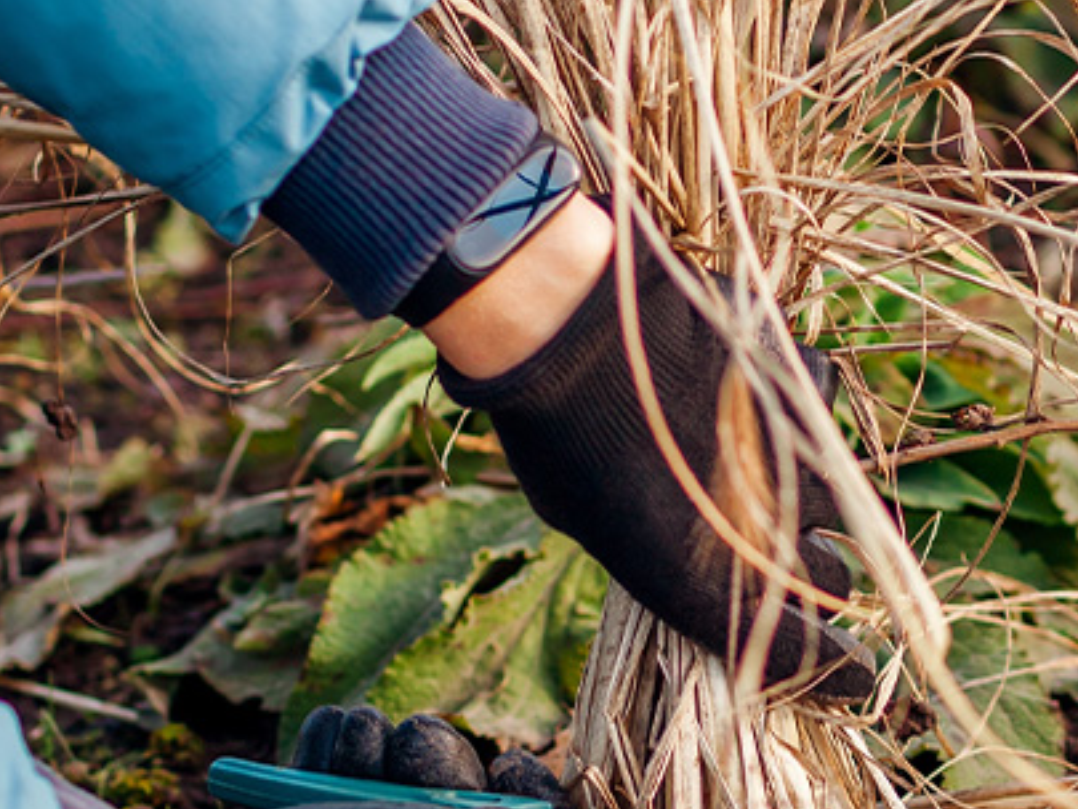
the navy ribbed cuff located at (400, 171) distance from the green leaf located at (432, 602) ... 315 mm
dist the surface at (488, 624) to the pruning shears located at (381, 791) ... 175 mm
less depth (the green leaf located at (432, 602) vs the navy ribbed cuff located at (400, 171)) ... the navy ribbed cuff
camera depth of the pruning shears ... 774 mm
